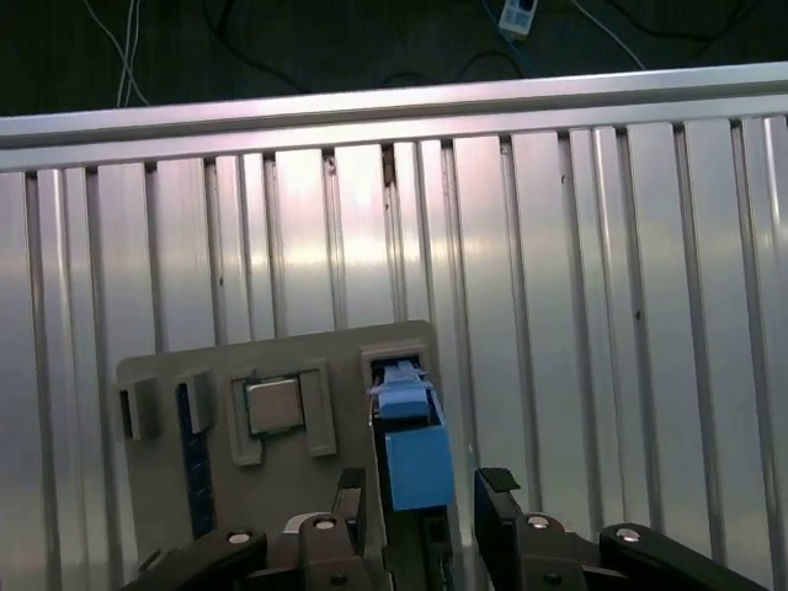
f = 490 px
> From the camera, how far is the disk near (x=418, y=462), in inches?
The disk near (x=418, y=462) sits about 6.4 inches away.
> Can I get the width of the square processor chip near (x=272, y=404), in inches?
1.3 inches wide.
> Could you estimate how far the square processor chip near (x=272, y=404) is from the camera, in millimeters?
Roughly 304 millimeters.
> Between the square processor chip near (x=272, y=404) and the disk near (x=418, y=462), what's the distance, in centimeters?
About 16.4 centimeters apart.
